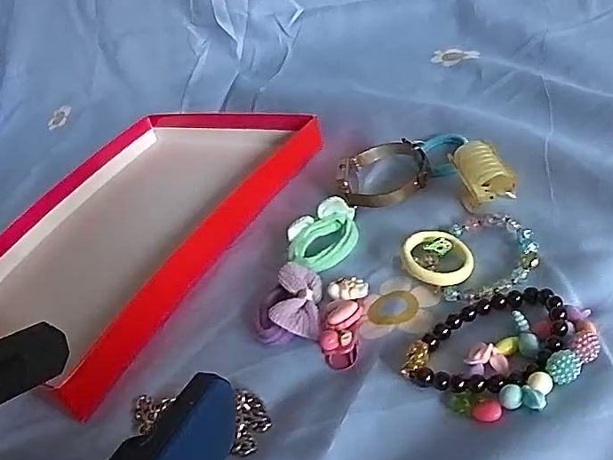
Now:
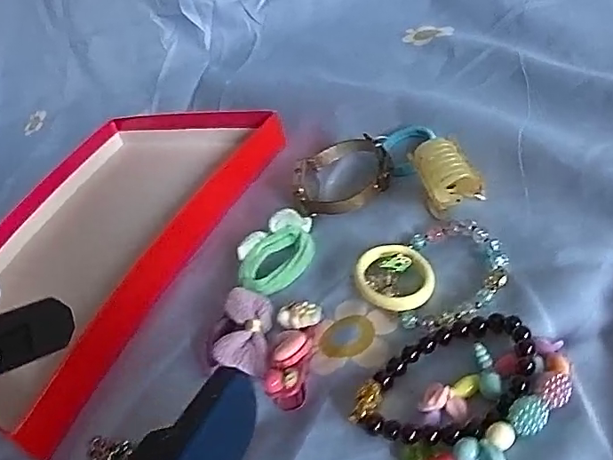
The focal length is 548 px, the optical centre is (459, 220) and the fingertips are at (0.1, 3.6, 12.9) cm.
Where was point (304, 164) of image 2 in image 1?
[347, 161]
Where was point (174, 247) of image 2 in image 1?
[221, 230]
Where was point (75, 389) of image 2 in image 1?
[115, 356]
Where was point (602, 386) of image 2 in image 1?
out of view
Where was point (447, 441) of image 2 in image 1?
[492, 389]
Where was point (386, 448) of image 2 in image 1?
[436, 396]
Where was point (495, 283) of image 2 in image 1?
[528, 265]
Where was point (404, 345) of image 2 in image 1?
[448, 313]
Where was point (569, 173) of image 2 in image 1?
[589, 177]
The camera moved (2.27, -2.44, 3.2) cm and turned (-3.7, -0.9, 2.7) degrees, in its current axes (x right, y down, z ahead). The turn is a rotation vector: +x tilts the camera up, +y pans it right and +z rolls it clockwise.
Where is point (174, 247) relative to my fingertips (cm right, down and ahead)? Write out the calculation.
Match in image 1: (221, 230)
Lens distortion: too large to triangulate
Depth ≈ 28.8 cm
Right of the camera ≈ -16.6 cm
Down from the camera ≈ 1.5 cm
From the fingertips = (right, down, depth) - fingertips = (-16.6, 1.5, 28.8) - (0.1, 3.6, 12.9) = (-16.7, -2.1, 15.9) cm
Would closing now pinch that exact spot? no
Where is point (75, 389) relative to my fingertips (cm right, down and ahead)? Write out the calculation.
Match in image 1: (115, 356)
Lens distortion: too large to triangulate
Depth ≈ 21.5 cm
Right of the camera ≈ -19.3 cm
Down from the camera ≈ 8.5 cm
From the fingertips = (right, down, depth) - fingertips = (-19.3, 8.5, 21.5) - (0.1, 3.6, 12.9) = (-19.4, 4.9, 8.6) cm
Would closing now pinch that exact spot? no
